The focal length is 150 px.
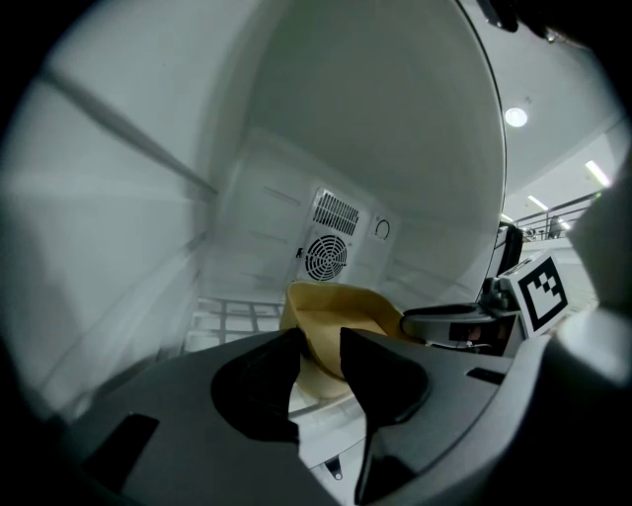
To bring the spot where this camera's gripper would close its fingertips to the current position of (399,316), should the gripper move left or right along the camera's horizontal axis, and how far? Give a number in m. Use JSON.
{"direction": "right", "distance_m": 0.087}

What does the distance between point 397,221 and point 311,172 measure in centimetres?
23.1

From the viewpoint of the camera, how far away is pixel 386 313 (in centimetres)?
16.8

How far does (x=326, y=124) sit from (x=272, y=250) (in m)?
0.168

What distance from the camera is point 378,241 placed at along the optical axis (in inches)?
12.20

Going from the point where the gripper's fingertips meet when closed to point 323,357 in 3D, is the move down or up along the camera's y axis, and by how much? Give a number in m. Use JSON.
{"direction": "down", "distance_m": 0.040}

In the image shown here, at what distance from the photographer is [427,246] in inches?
10.55

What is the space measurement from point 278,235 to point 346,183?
137mm

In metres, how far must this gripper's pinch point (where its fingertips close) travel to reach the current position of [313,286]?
0.046

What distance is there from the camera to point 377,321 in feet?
0.563

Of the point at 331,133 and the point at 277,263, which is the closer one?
the point at 331,133

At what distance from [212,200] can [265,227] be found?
3.21 inches

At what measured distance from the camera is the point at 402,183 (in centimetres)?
17.9

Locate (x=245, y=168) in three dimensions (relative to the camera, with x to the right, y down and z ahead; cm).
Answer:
(-8.9, -10.6, 15.6)

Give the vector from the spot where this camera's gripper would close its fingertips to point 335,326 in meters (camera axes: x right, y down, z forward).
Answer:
(0.010, 0.024, 0.042)

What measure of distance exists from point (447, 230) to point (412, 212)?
0.260 ft

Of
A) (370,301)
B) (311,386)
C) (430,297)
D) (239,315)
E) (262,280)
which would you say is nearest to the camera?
(311,386)

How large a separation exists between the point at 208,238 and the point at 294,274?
0.132m

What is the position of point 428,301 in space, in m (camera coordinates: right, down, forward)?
(0.212, 0.090, 0.245)

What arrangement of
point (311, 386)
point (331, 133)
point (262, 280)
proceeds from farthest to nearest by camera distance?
point (262, 280)
point (331, 133)
point (311, 386)

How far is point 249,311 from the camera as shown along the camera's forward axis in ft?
0.587

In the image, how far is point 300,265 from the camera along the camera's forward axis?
232 mm

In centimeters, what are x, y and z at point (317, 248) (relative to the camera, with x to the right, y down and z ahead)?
(-0.2, -1.1, 23.1)

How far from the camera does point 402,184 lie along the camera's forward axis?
0.597 ft

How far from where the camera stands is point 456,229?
0.708ft

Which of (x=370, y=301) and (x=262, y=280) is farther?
(x=262, y=280)

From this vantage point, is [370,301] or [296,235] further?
[296,235]
